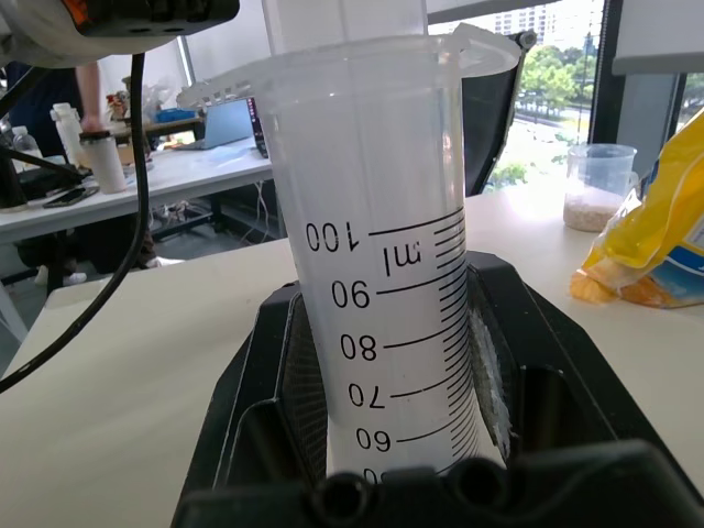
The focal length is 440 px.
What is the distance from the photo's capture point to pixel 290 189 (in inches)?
2.85

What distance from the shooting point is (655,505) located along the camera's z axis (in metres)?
0.053

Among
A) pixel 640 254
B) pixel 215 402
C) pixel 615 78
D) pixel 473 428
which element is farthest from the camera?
pixel 615 78

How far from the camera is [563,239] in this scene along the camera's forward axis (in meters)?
0.511

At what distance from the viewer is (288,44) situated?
0.071 meters

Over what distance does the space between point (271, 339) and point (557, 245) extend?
0.495 meters

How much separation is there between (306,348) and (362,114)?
0.131ft

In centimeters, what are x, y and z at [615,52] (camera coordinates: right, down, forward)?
(47.8, -37.9, 77.2)

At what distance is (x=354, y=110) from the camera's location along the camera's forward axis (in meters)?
0.064

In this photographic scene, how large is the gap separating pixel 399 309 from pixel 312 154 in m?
0.029

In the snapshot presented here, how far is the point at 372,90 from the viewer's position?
0.210 feet

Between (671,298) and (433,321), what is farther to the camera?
(671,298)

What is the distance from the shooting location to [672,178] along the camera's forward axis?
30.9cm

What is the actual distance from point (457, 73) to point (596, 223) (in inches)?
20.38

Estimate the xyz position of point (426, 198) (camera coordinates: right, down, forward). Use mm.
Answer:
(12, -10, 69)

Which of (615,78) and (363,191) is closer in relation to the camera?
(363,191)

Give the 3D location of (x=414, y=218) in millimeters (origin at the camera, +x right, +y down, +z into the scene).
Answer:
(10, -7, 69)

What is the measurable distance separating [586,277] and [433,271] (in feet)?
1.174

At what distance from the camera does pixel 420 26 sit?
0.069m

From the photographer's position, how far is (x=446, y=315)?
76mm

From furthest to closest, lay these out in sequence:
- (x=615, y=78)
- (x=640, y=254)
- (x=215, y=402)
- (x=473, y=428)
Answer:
(x=615, y=78) > (x=640, y=254) > (x=473, y=428) > (x=215, y=402)

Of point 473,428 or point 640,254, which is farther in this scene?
point 640,254

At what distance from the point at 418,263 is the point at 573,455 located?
0.036 m
